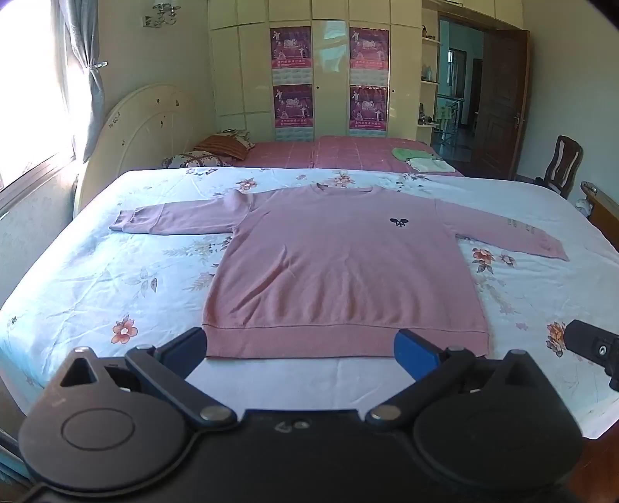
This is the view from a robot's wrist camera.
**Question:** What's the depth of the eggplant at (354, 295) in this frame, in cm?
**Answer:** I can't answer that: there isn't an eggplant in the photo.

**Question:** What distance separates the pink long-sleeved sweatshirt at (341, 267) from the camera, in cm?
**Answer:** About 50.9 cm.

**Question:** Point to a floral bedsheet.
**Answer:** (116, 271)

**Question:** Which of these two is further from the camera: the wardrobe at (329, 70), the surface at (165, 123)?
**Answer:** The wardrobe at (329, 70).

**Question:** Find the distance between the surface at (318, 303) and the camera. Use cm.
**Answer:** About 43.4 cm.

